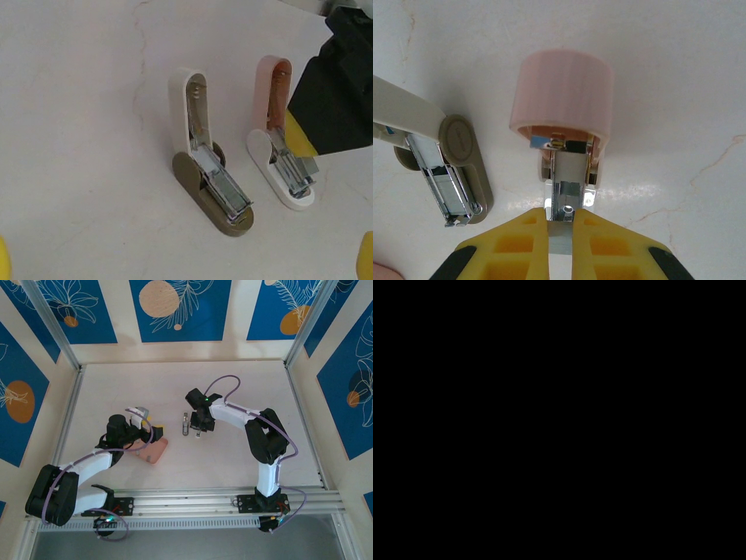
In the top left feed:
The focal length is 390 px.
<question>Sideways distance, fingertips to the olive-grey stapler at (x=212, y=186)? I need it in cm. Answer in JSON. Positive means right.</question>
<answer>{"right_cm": 2.0}</answer>
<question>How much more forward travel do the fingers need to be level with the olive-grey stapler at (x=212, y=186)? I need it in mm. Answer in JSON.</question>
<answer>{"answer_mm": 134}</answer>
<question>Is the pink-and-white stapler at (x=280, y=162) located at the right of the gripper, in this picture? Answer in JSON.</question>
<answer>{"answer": true}</answer>
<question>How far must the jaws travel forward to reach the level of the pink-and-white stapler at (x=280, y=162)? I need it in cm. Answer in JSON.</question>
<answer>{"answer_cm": 17.1}</answer>
